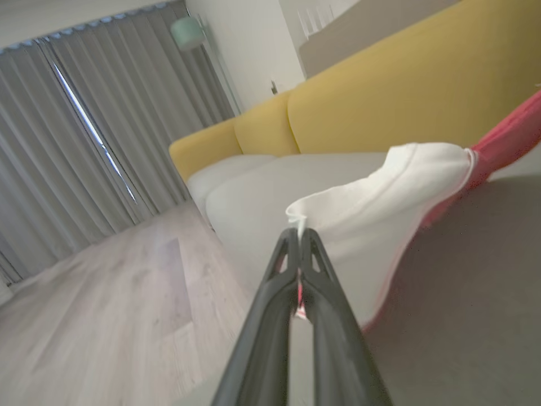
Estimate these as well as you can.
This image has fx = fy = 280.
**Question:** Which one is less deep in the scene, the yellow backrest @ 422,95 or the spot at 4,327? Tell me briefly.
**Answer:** The yellow backrest @ 422,95 is in front.

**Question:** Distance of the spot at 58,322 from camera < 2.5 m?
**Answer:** yes

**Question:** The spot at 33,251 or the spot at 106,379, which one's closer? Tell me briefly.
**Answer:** The spot at 106,379 is in front.

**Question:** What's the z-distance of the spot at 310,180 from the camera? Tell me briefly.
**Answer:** It's about 0.83 m away.

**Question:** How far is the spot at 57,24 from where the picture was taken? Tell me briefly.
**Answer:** The spot at 57,24 sits about 2.79 m away.

